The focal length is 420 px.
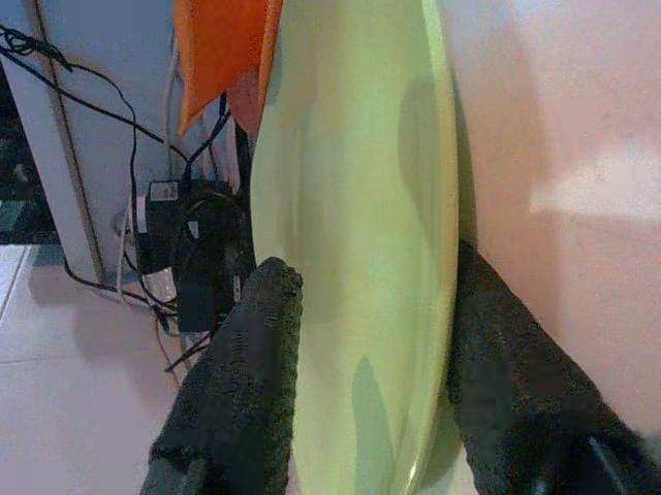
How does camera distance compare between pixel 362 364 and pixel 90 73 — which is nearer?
pixel 362 364

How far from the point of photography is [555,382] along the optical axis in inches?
2.49

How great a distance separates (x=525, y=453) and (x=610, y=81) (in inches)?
2.35

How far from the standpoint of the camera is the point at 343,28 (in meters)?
0.135

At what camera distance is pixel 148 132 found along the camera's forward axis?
0.503 meters

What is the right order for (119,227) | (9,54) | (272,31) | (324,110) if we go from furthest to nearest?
(119,227) > (9,54) > (272,31) > (324,110)

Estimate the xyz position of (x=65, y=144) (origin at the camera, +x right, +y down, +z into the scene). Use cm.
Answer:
(-32.1, -12.9, 49.1)

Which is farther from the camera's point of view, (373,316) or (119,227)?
(119,227)

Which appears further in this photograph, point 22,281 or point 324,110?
point 22,281

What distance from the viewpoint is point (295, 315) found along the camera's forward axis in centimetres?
8.8

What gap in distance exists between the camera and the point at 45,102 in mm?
446

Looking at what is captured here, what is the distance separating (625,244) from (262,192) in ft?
0.705

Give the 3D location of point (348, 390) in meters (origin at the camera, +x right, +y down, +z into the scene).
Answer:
(0.005, 0.052, 0.155)

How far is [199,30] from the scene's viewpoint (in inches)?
8.61

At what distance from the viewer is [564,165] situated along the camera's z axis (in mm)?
73

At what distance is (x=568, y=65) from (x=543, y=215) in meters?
0.026

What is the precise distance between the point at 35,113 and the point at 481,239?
535 mm

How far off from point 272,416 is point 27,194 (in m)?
0.642

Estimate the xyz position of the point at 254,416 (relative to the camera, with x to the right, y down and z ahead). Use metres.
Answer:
(-0.012, 0.024, 0.061)

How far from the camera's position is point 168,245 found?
1.636 ft

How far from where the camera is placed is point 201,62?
0.767 ft

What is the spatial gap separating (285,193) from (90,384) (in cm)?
49.6

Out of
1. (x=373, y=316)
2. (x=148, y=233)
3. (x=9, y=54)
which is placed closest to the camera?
(x=373, y=316)
